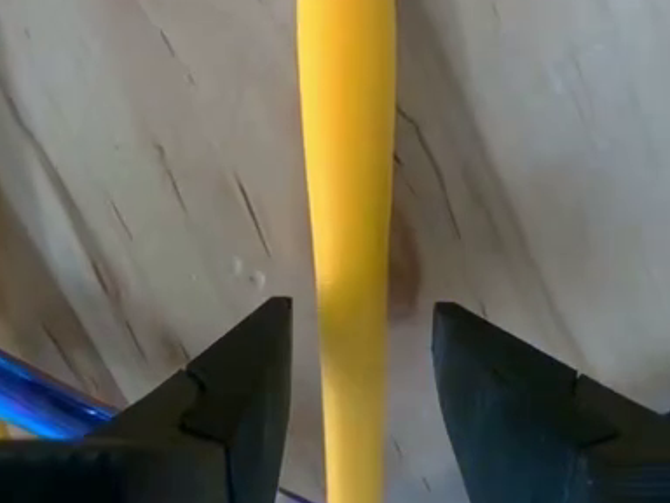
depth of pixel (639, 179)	12 cm
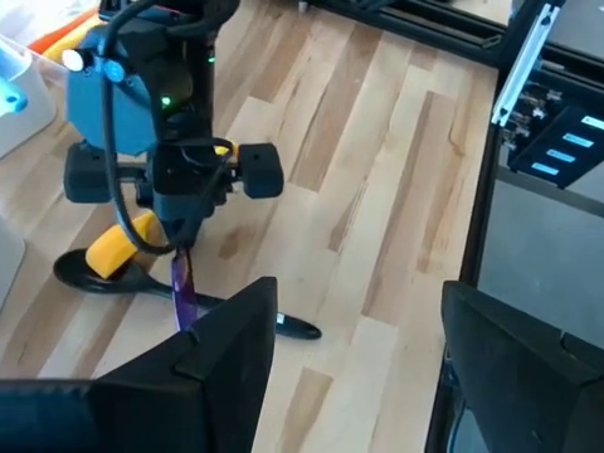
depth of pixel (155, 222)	45 cm
